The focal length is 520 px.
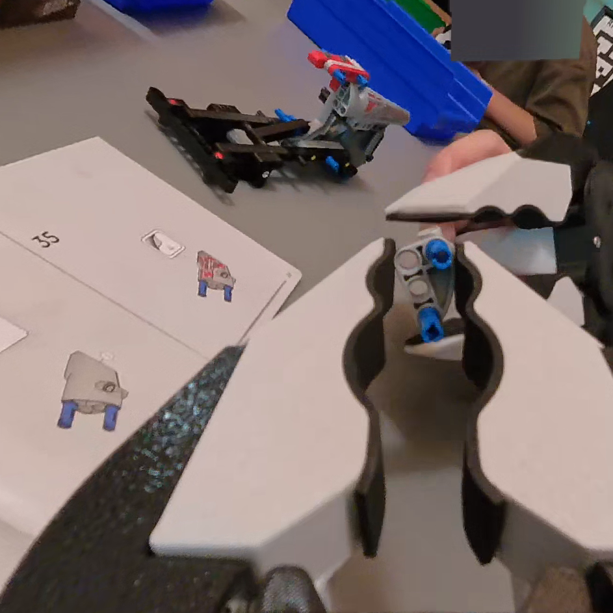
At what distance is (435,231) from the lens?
0.454 ft

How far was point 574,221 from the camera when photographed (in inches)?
8.64

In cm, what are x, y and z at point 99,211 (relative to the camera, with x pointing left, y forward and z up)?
(8.9, 27.1, 4.4)

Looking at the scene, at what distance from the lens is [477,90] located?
847mm

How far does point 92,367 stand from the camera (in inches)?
8.15

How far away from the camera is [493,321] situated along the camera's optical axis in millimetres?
97

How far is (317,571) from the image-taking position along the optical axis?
7.1 cm

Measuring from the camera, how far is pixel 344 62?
35.5 cm

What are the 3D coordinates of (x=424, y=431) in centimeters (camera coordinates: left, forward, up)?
(-6.6, 27.4, -6.7)

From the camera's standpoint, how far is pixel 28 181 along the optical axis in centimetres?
26.3

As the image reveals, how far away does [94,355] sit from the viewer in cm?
21.1
